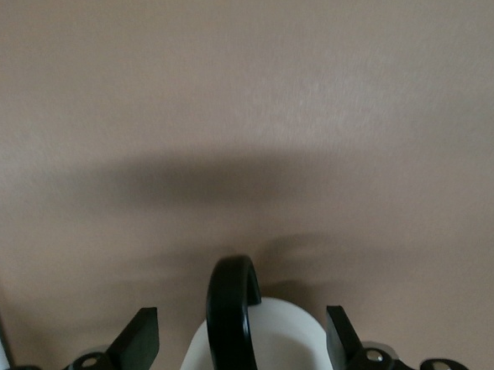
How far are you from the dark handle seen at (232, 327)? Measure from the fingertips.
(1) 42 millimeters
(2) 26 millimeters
(1)
